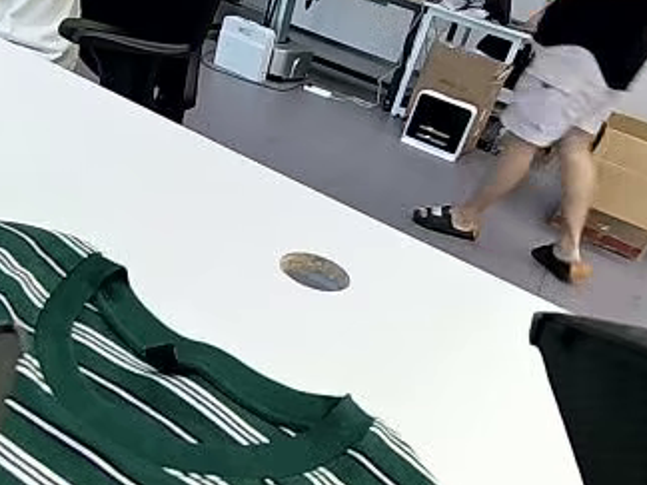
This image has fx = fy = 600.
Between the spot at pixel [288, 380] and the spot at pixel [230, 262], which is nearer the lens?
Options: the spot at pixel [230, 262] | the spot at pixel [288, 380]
the spot at pixel [288, 380]
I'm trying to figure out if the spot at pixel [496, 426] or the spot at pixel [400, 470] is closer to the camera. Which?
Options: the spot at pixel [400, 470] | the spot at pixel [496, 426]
the spot at pixel [400, 470]
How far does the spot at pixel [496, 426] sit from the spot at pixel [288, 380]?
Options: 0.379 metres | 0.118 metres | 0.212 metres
0.118 metres
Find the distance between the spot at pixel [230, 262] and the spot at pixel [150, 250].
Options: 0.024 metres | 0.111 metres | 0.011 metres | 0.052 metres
0.052 metres
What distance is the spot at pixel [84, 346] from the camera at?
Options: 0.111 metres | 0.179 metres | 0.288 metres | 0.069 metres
0.288 metres
